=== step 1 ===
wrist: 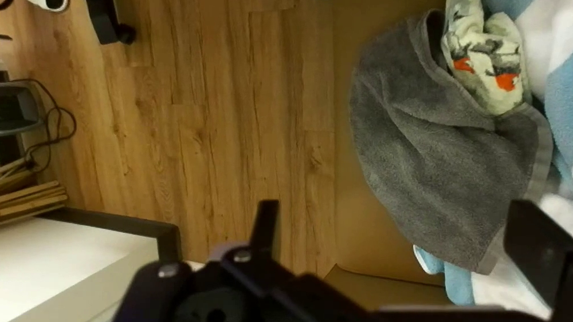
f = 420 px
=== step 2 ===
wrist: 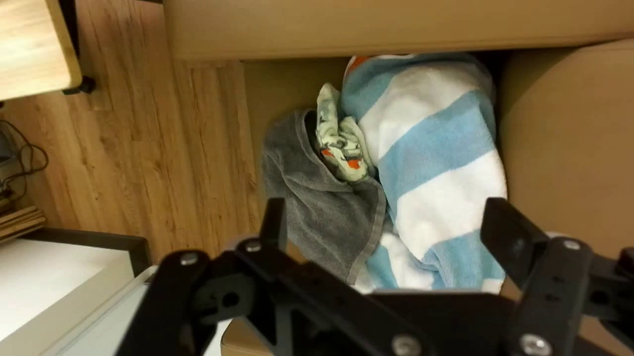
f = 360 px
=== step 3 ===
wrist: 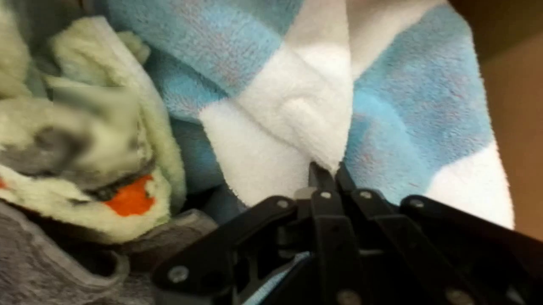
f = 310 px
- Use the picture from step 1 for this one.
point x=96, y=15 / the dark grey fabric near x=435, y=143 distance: 1.25m
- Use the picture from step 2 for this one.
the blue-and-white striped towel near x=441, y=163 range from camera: 0.58m
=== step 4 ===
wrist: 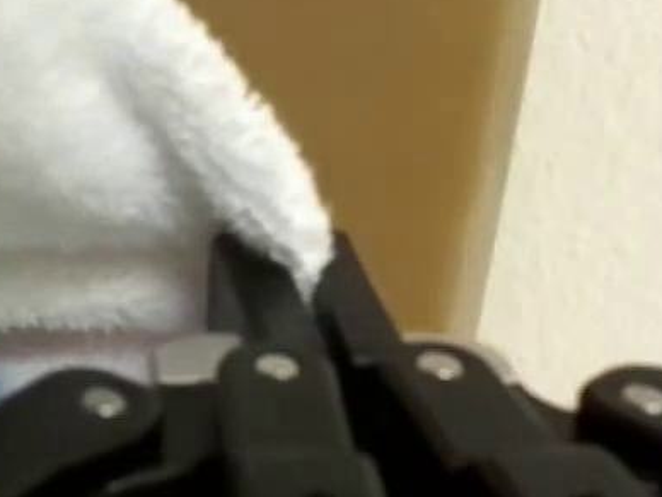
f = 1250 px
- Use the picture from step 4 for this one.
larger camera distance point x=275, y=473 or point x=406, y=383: point x=406, y=383
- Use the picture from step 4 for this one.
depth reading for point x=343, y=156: 0.39m
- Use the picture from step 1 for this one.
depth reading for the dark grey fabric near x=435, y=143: 0.54m
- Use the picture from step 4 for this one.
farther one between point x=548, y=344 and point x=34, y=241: point x=548, y=344
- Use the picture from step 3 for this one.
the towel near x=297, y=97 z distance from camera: 0.15m
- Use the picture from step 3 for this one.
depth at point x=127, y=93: 0.14m
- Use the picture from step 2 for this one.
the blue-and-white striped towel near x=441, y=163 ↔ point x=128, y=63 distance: 1.30m
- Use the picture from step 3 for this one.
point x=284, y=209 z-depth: 0.12m
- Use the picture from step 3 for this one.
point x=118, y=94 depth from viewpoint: 0.14m
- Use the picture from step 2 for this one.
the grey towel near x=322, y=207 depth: 0.71m
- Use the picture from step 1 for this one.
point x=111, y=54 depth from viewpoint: 1.55m
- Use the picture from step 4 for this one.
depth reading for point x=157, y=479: 0.12m
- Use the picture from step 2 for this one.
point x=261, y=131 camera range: 0.81m
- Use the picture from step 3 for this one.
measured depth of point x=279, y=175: 0.17m
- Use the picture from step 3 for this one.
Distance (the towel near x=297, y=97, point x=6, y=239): 0.14m
